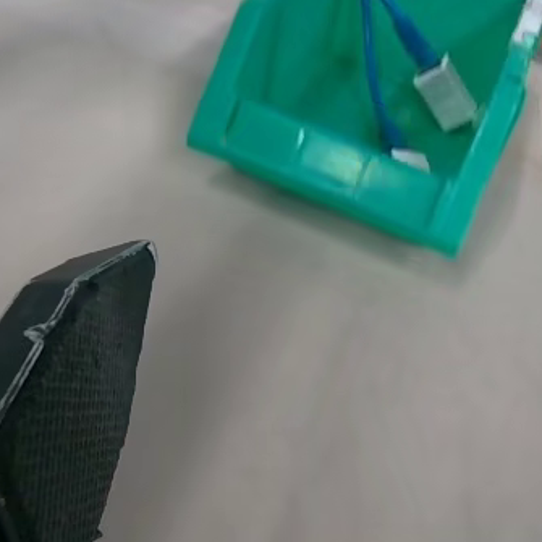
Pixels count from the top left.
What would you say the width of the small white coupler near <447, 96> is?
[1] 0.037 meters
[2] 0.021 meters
2
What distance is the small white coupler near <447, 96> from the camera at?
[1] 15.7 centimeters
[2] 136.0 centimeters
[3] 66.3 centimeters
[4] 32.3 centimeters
4
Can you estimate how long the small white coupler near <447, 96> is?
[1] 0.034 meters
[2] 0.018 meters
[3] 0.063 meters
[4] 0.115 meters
1
